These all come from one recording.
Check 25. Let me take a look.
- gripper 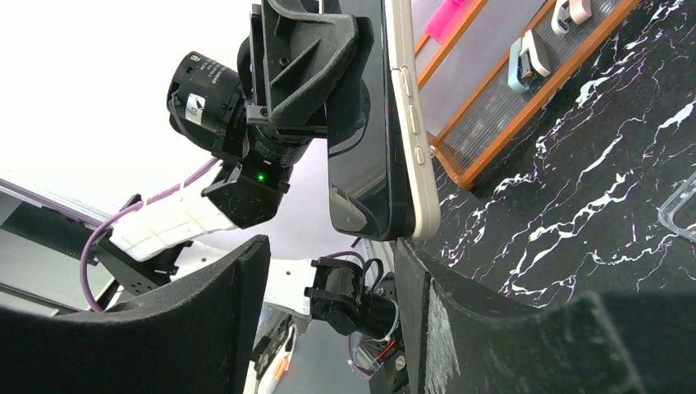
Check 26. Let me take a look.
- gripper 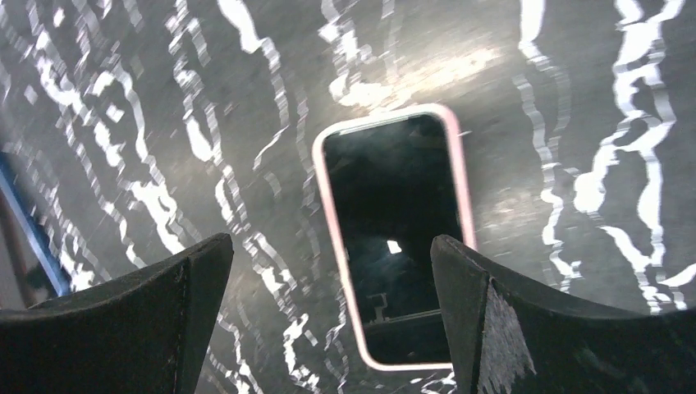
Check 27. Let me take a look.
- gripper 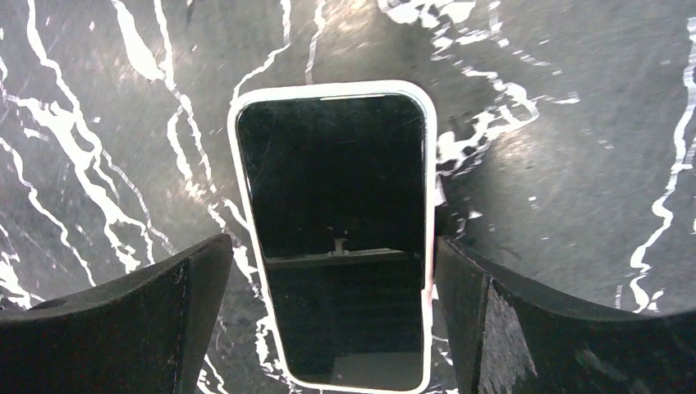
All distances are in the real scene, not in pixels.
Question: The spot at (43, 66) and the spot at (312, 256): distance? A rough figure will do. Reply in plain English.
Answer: Estimated: 0.14 m.

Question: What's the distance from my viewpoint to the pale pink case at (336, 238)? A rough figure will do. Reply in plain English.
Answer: 0.15 m, roughly.

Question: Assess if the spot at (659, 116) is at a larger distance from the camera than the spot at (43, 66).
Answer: No

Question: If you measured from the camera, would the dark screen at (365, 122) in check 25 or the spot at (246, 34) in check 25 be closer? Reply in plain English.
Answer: The dark screen at (365, 122) in check 25, I think.

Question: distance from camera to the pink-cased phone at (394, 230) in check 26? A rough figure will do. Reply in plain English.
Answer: 0.20 m, roughly.

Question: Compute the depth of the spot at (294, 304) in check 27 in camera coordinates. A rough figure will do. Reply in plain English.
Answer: About 0.17 m.

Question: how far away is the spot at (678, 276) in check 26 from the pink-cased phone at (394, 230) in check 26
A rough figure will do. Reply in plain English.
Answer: My estimate is 0.15 m.

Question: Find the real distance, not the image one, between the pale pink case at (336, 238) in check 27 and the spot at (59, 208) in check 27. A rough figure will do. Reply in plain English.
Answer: It's about 0.14 m.

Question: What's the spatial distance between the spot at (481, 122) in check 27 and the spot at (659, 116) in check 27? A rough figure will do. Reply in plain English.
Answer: About 0.06 m apart.

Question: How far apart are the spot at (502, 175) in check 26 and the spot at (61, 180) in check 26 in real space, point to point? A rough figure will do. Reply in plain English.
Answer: Roughly 0.30 m.

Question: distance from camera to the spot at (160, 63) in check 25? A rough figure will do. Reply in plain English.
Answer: Approximately 0.63 m.

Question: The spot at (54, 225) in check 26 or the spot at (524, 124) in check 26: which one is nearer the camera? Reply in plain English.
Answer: Looks like the spot at (524, 124) in check 26.

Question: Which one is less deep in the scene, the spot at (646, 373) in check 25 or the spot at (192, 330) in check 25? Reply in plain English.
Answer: The spot at (646, 373) in check 25 is nearer the lens.

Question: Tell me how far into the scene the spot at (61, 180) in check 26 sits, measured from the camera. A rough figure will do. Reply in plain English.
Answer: Close to 0.26 m.

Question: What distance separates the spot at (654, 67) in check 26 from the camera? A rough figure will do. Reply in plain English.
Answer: That's 0.16 m.

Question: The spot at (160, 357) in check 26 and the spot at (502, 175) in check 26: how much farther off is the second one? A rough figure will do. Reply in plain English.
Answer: 0.10 m, approximately.

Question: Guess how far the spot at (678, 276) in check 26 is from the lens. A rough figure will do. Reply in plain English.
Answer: Approximately 0.18 m.

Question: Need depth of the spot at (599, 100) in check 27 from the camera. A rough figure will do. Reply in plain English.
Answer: It's about 0.12 m away.

